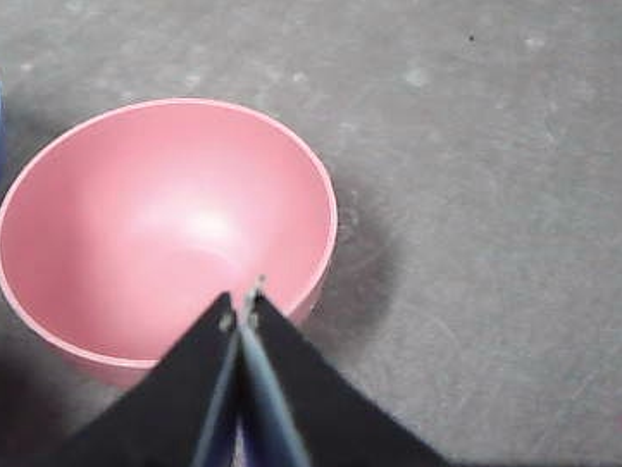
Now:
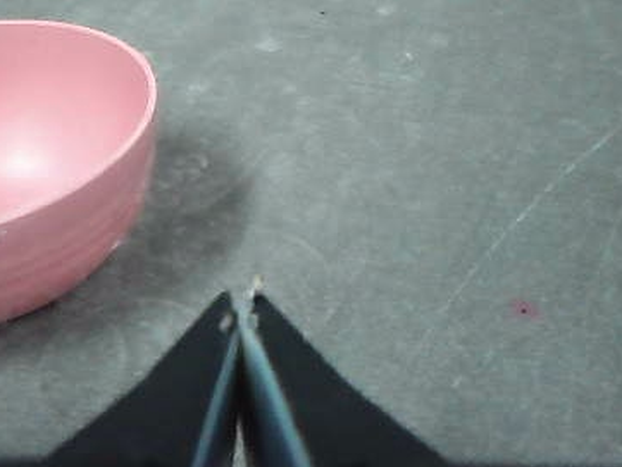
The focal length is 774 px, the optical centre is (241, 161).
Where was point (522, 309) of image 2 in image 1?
out of view
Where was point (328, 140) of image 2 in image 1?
[469, 206]
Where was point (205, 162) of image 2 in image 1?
[356, 219]
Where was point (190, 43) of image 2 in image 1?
[342, 67]
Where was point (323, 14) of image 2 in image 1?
[471, 41]
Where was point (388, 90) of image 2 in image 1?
[530, 151]
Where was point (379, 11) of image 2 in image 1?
[529, 43]
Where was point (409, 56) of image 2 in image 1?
[553, 107]
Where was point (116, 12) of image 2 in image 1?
[271, 17]
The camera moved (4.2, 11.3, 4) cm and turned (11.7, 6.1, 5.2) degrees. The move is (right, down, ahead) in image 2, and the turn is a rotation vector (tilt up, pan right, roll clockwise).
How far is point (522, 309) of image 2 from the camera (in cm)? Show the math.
In image 1: out of view, so can't triangulate
Depth: about 28.8 cm
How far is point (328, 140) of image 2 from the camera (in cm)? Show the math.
In image 1: (469, 206)
Lens distortion: small
Without the rotation = (469, 206) rotated by (-11.7, -6.1, -5.2) degrees = (398, 348)
Shift in y = 348 - 140 = 208 px
Pixels from centre = 348 - 161 = 187 px
Depth = (focal length * move down - pixels from centre * move ahead) / shift = (774 * 11.3 - 187 * 4) / 208 = (8746.2 - 748) / 208 = 7998.2 / 208 = 38.5 cm
